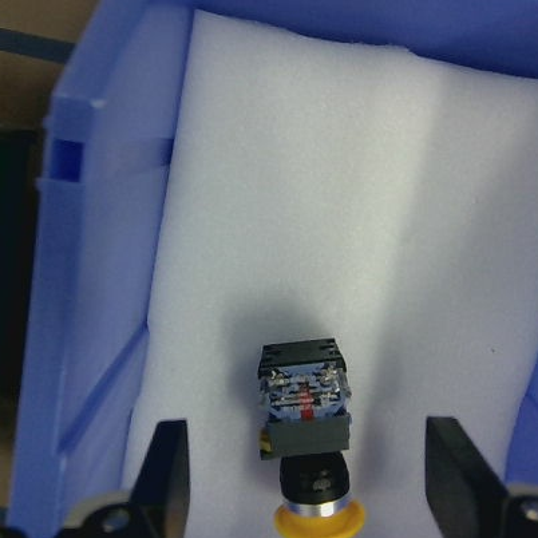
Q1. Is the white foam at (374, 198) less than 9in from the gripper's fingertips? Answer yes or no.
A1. yes

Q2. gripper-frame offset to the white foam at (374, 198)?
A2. 1.4in right, 2.3in up and 4.5in forward

